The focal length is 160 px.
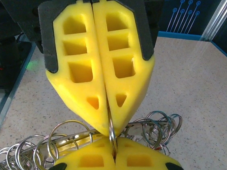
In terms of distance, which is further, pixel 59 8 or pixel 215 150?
pixel 215 150

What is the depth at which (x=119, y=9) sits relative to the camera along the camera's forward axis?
79 millimetres

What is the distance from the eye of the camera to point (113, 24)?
0.272 ft

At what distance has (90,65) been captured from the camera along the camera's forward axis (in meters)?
0.074

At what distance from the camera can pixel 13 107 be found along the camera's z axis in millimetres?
307

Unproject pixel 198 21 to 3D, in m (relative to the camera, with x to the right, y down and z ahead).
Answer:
(0.393, -0.292, 0.731)

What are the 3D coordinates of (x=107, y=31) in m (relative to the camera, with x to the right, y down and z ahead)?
(-0.003, -0.026, 0.076)

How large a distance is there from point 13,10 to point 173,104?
1.210 feet

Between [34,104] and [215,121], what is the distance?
1.324 ft

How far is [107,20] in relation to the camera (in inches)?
3.15

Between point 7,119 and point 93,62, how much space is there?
0.965ft

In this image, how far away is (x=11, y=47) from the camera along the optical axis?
0.349m

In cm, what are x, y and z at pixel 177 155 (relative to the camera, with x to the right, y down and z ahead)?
(11.7, 13.0, 28.9)

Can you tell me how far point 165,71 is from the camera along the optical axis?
481 millimetres

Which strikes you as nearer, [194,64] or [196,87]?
[196,87]

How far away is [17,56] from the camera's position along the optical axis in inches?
14.89

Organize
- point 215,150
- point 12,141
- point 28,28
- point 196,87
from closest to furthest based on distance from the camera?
point 28,28, point 12,141, point 215,150, point 196,87

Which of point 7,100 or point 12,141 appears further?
point 7,100

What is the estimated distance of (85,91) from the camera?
0.070 meters

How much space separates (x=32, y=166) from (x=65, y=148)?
0.123 feet

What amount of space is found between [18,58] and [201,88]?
494 mm

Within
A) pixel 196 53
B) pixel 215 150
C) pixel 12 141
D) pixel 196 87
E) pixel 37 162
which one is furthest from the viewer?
pixel 196 53

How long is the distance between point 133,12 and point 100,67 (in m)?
0.033
